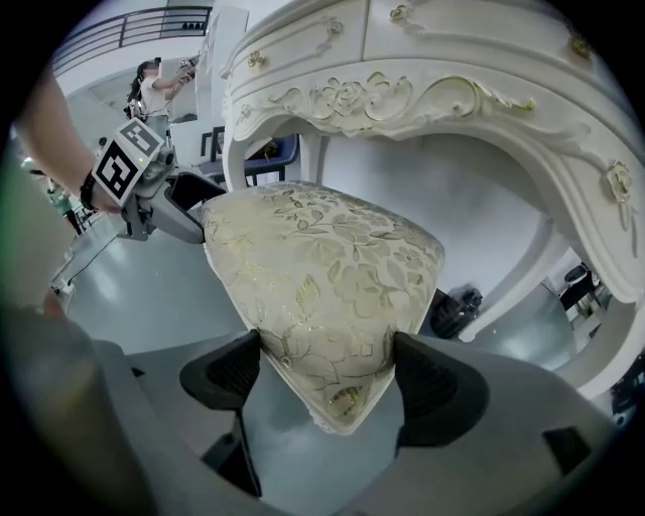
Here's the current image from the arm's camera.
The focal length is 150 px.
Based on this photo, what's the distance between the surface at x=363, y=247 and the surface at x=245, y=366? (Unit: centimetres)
Best guess: 10.2 cm.
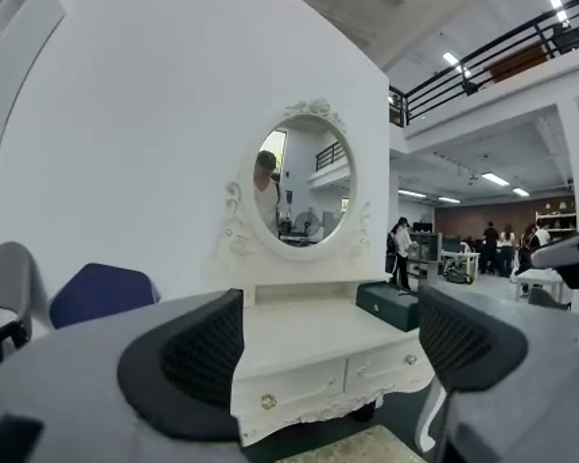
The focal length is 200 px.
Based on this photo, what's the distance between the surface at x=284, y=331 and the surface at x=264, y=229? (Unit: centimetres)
Best guess: 36.5 cm.
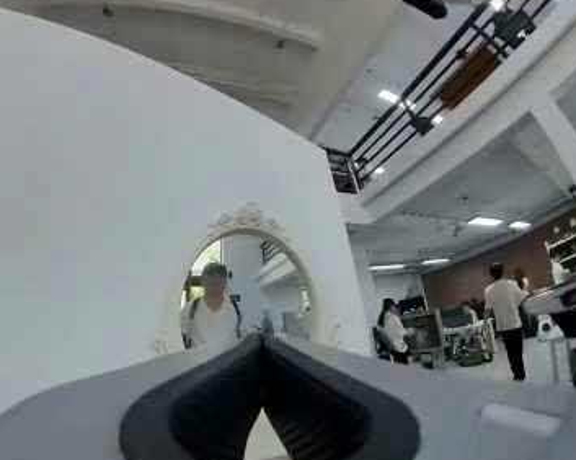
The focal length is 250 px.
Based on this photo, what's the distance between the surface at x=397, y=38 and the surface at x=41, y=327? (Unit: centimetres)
Best guess: 598.2 cm.
